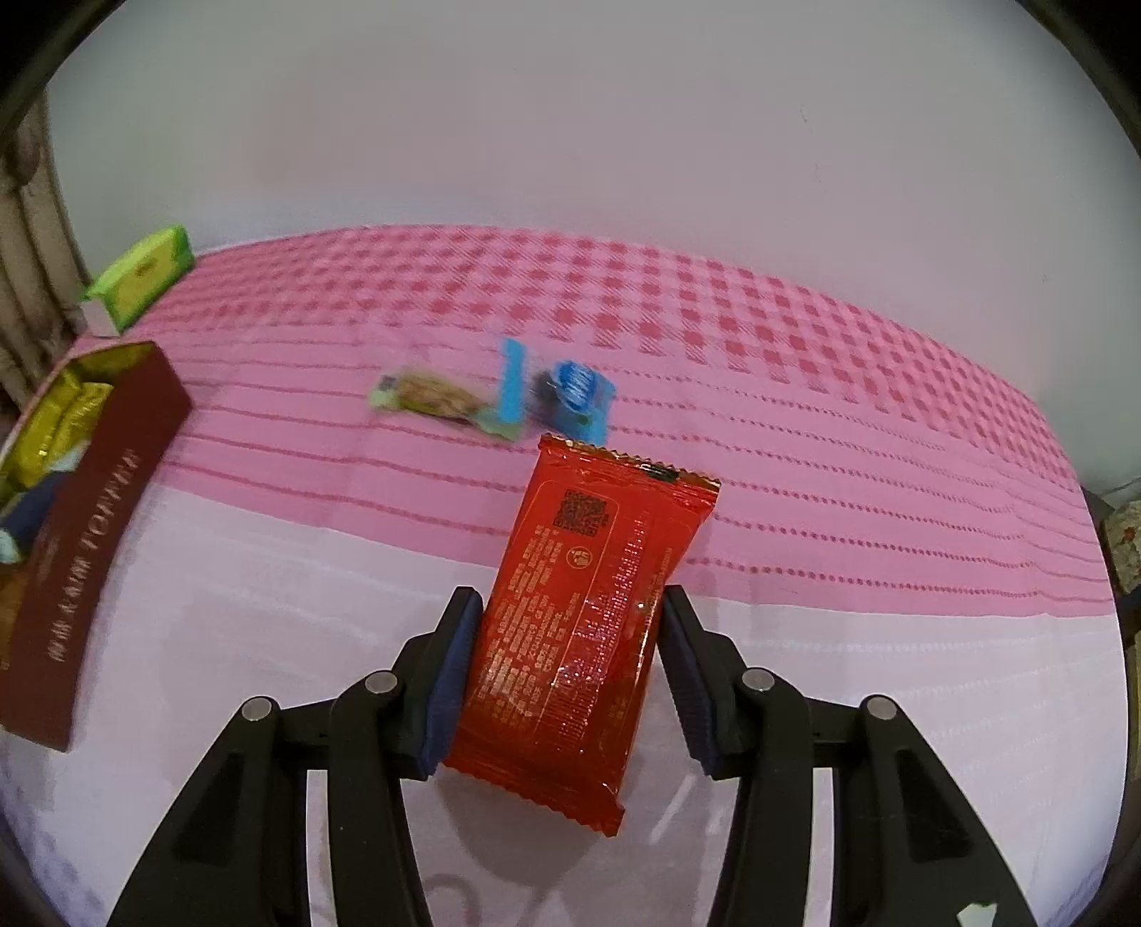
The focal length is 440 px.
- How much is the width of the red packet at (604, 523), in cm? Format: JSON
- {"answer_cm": 4}
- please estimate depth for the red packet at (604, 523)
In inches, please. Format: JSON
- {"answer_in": 5}
